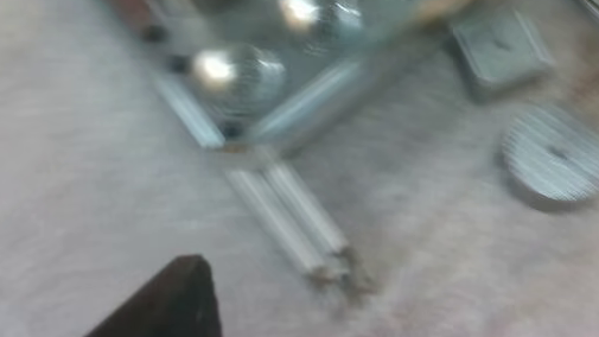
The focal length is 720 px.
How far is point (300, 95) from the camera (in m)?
0.357
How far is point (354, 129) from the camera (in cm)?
40.7
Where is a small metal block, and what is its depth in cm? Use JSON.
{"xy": [504, 55], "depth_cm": 39.0}
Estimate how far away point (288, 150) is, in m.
0.384
